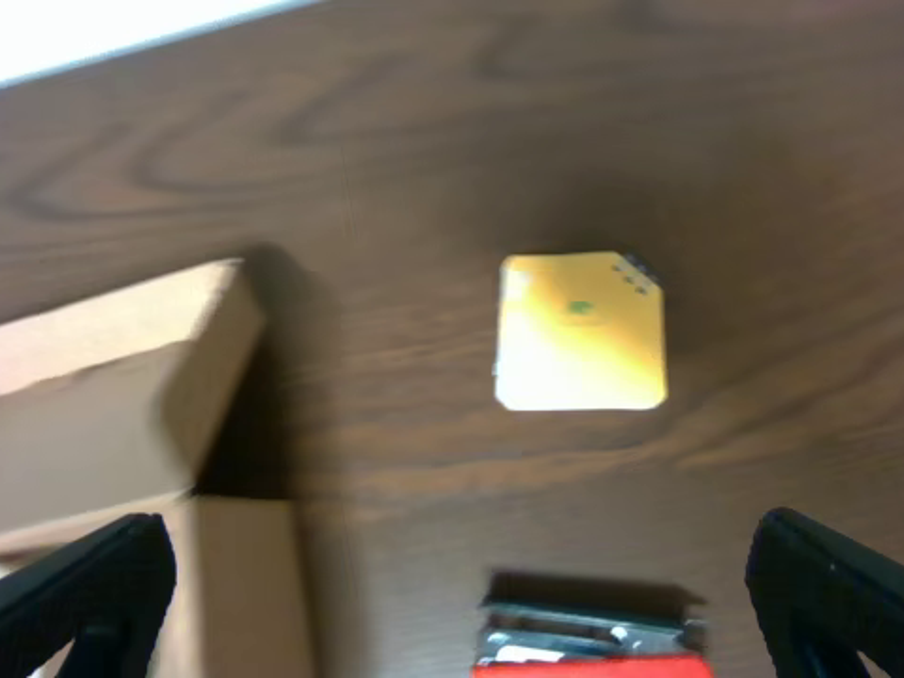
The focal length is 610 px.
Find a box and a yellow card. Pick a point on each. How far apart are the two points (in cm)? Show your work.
Box: at (36, 434), depth ≈ 30.8 cm
Yellow card: at (581, 360), depth ≈ 30.8 cm
Gap across the image ≈ 27.8 cm
Depth gap = 30.8 - 30.8 = 0.0 cm
Distance = √(gap across the image² + depth gap²) = √(27.8² + 0.0²) = 27.8 cm
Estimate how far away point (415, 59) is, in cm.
39.1
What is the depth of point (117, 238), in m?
0.39
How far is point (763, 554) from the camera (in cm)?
9.3
